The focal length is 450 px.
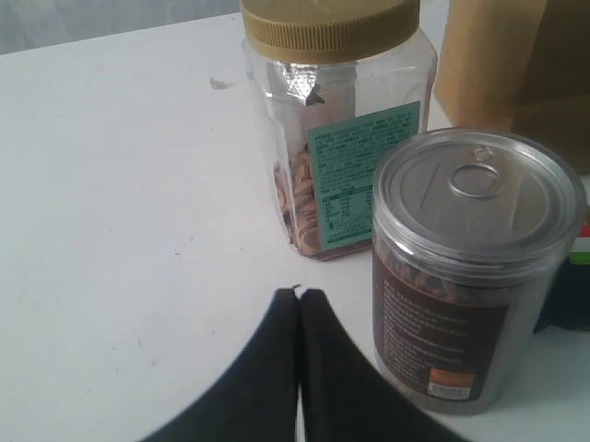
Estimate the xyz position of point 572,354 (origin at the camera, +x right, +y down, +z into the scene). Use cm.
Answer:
(14.8, 8.2, 24.4)

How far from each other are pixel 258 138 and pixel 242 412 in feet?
1.231

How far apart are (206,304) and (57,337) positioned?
0.308 feet

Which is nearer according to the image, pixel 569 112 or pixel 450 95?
pixel 569 112

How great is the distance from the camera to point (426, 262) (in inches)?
6.29

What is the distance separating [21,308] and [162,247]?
98 millimetres

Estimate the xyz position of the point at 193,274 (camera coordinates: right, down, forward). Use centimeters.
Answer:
(-7.0, 5.2, 31.5)

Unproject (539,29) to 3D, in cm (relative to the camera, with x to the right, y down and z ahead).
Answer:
(13.1, -9.1, 24.4)

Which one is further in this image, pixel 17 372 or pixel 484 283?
pixel 17 372

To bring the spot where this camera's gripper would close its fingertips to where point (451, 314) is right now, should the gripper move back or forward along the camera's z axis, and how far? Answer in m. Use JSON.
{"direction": "forward", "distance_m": 0.050}

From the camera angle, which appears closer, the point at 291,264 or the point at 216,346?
the point at 216,346

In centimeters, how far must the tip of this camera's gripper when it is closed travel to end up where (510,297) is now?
8.3

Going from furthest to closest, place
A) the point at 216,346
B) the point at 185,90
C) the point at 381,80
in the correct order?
the point at 185,90
the point at 216,346
the point at 381,80

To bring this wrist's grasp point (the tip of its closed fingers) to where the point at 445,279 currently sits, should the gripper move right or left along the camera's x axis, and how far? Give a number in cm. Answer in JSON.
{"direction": "right", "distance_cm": 5.1}

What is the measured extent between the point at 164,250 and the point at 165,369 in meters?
0.096

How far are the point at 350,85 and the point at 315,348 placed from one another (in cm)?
16.7

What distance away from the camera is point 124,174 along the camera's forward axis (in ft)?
1.341

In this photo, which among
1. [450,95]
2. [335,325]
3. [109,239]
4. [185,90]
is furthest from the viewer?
[185,90]

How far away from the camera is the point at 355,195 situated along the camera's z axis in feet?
0.912

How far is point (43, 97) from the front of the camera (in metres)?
0.534

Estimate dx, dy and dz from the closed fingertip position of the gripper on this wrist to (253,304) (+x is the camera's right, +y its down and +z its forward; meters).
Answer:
(-0.027, 0.035, 0.171)

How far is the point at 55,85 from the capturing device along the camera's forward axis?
1.822 ft

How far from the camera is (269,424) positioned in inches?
2.46

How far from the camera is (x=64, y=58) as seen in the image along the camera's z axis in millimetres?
611

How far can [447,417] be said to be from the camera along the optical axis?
227 millimetres

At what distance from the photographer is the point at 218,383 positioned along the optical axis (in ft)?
0.247

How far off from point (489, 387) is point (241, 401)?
0.180 metres
